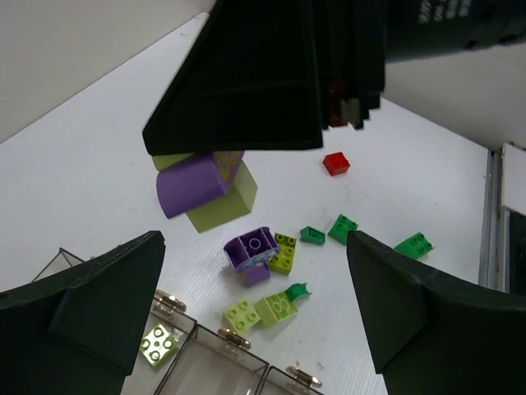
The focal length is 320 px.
### Ranked by vertical place in the image, with rank 1 nearest the top edge, which of the yellow-green square lego @ (242, 316) or the yellow-green brick @ (236, 203) has the higher-numbered rank?
the yellow-green square lego

### Suppose a laser rangefinder on the camera measures both. Which reflection returns sooner, the purple brick @ (201, 178) or the yellow-green square lego @ (242, 316)?
the purple brick

### Considering only the purple brick @ (201, 178) and the yellow-green square lego @ (242, 316), is the yellow-green square lego @ (242, 316) in the background or the foreground?
the background

